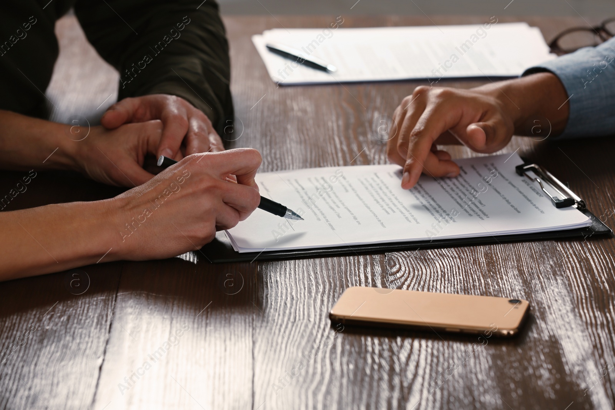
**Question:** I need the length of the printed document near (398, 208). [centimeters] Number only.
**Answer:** 27.8

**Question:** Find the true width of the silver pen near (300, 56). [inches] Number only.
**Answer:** 0.5

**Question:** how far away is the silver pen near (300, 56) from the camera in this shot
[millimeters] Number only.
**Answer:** 881

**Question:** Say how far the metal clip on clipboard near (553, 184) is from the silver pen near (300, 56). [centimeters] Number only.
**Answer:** 34.4

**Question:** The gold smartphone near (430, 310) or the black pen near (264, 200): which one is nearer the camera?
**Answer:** gold smartphone

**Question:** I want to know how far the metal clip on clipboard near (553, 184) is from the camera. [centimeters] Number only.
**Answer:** 64.7

